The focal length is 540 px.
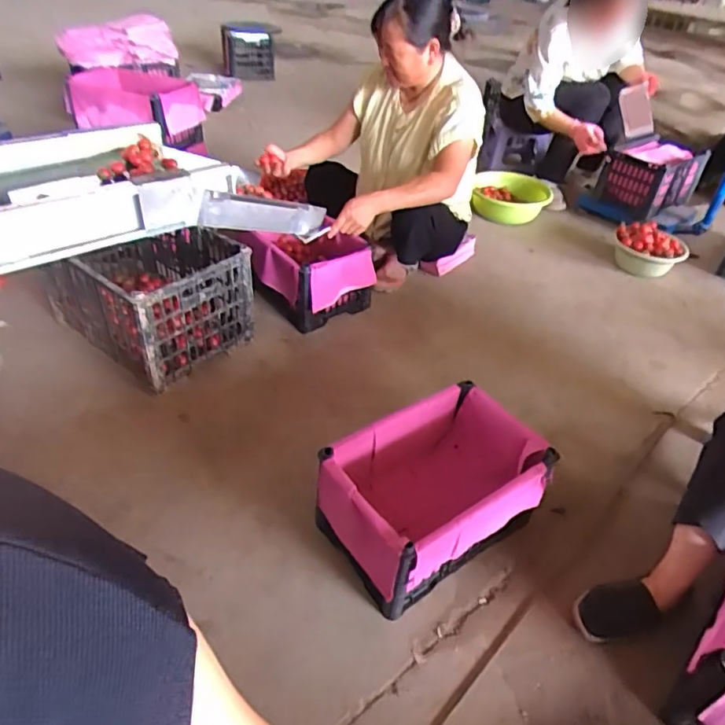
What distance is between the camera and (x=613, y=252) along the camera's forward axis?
214.8 centimetres

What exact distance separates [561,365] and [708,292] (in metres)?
0.874

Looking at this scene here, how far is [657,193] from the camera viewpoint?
2188 millimetres

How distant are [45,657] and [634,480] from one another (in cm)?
142.6

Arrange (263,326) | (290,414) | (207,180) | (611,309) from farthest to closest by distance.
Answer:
(611,309)
(263,326)
(290,414)
(207,180)

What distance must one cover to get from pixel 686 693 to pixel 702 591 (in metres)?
0.183

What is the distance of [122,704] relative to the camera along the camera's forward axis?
0.554 ft

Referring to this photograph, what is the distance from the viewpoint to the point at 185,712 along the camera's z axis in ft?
0.604

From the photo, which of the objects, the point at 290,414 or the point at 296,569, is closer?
the point at 296,569

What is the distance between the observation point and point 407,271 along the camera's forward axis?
1960mm

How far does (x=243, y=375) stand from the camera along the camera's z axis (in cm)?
153.7

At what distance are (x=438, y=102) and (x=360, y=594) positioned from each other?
130.5cm

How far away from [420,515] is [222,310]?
80.2 centimetres

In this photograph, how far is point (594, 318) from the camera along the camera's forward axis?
185.3cm

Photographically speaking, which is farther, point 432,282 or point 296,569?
point 432,282

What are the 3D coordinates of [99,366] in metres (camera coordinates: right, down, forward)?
(-0.769, 0.013, 1.588)

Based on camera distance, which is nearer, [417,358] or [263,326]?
[417,358]

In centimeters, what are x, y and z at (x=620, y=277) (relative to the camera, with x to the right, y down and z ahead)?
(99.0, -32.4, 208.3)

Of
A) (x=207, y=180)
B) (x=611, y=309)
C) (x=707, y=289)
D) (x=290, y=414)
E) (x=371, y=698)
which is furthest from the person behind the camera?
(x=707, y=289)

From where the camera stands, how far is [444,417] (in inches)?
47.07

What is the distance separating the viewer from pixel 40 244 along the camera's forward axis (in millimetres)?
1027

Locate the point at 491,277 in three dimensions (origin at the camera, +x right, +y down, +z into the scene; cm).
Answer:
(48.4, -31.9, 203.3)

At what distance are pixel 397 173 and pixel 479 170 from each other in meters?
1.103
